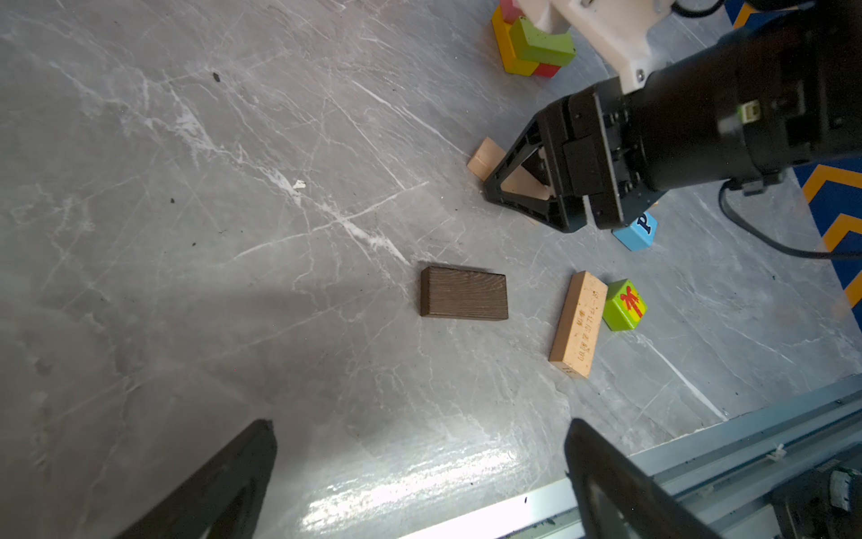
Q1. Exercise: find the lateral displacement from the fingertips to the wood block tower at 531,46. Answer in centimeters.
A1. My estimate is 10.3cm to the right.

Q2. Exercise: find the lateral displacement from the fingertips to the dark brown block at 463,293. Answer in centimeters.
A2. My estimate is 3.0cm to the right.

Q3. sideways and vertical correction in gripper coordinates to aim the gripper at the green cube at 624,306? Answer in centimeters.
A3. Move 16.6cm to the right and 4.9cm down.

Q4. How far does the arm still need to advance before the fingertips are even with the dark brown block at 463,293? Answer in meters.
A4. 0.109m or so.

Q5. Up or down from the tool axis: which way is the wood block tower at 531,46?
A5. Move up.

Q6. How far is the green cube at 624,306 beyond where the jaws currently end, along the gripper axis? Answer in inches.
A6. That'd be 5.5in.

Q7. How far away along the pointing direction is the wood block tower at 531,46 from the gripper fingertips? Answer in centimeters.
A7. The wood block tower at 531,46 is 26.0cm ahead.

